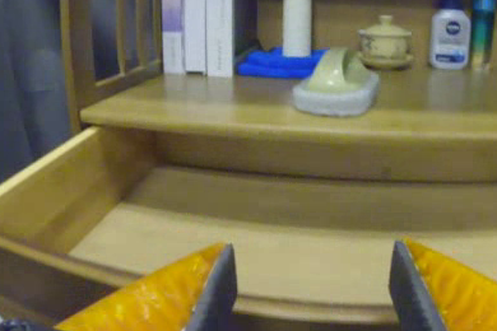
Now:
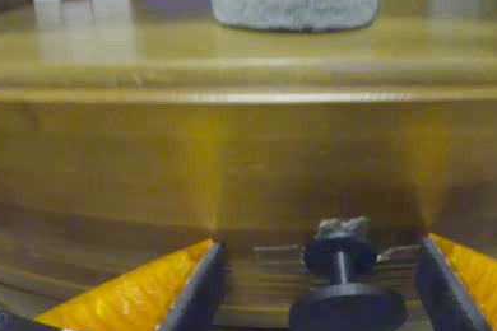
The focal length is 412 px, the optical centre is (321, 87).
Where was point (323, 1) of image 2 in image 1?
[343, 104]
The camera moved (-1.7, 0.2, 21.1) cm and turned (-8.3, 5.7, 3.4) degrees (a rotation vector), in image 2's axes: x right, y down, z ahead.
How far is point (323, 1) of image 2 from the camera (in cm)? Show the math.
Same point in image 1: (343, 104)
Lens distortion: too large to triangulate
Estimated depth ~ 14.5 cm
